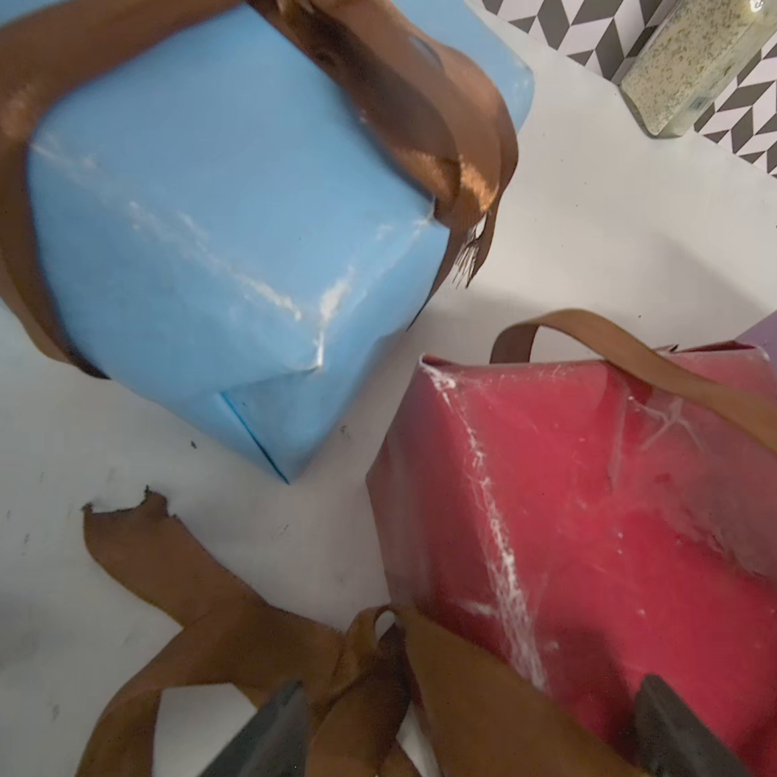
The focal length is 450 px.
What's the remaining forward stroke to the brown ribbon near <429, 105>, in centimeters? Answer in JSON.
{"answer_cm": 5.9}

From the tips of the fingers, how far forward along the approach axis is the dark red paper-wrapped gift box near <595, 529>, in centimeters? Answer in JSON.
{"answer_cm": 1.6}

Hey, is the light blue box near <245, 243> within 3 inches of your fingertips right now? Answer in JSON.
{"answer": false}

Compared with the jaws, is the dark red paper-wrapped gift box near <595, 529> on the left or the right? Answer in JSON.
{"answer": "right"}

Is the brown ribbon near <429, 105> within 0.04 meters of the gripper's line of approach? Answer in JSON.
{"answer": false}

